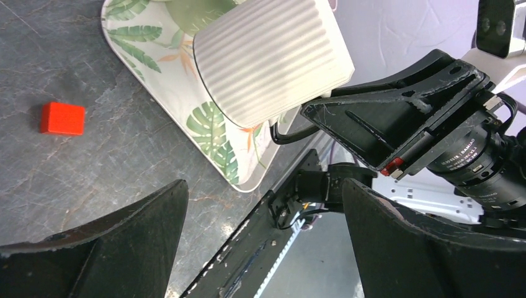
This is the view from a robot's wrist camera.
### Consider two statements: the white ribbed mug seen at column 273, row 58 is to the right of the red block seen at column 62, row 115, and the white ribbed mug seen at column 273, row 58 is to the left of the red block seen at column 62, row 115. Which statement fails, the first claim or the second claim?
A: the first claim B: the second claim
B

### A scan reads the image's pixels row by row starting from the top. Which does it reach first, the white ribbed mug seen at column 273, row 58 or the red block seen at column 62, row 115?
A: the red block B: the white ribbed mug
B

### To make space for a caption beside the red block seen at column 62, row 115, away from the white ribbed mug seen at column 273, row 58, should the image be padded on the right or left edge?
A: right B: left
B

